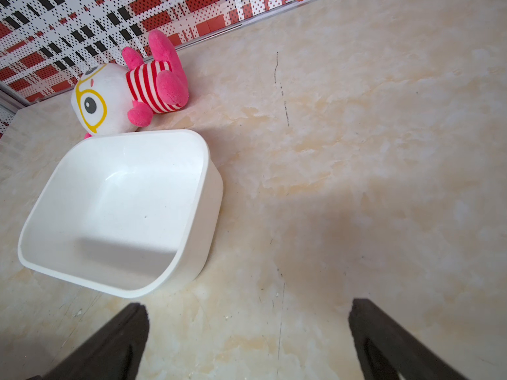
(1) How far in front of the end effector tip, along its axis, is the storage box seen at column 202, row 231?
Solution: Roughly 11.5cm.
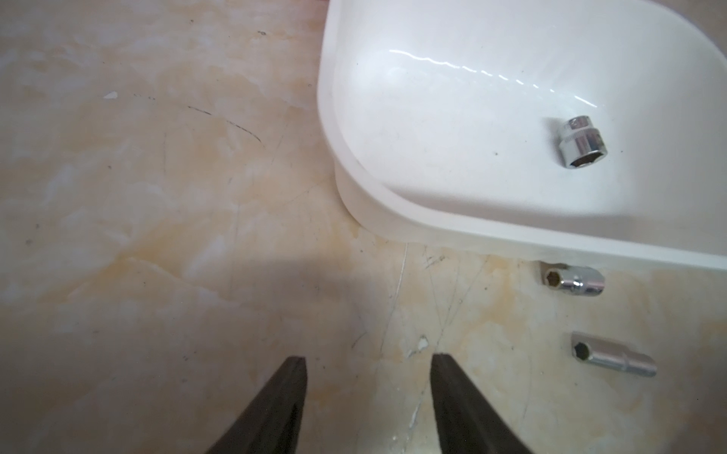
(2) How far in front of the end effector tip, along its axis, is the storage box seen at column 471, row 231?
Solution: Roughly 1.6cm.
